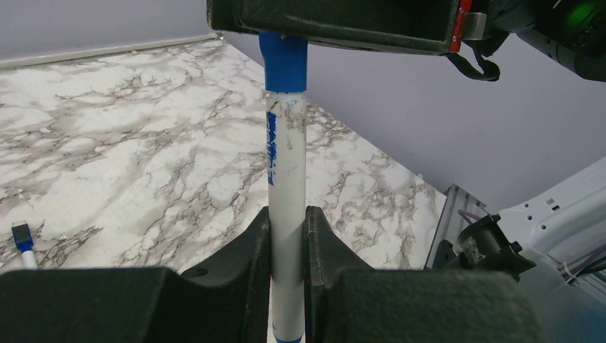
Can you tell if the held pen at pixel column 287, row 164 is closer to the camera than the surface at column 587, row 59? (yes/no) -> yes
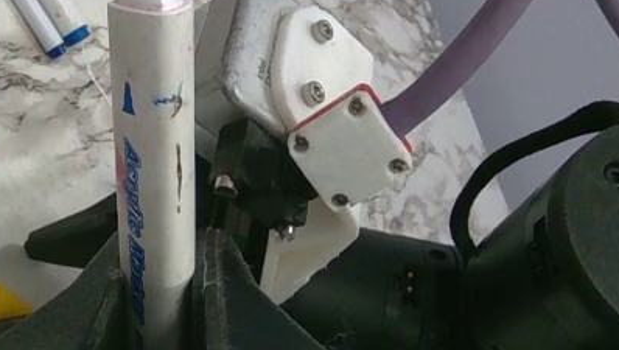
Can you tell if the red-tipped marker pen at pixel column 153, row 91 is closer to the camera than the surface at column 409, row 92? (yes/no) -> yes
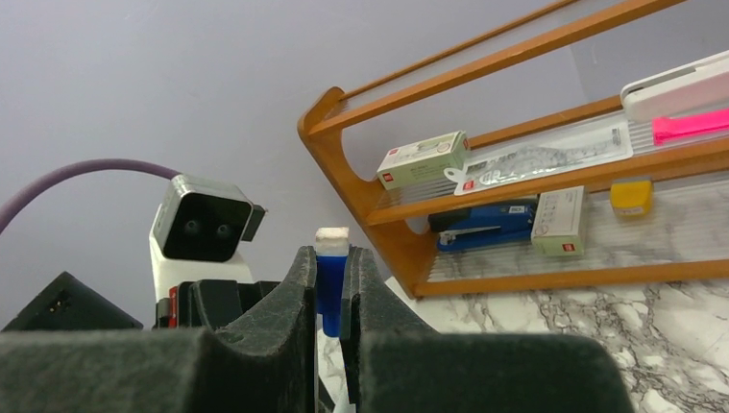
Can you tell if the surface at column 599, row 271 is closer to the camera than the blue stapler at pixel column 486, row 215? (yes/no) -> yes
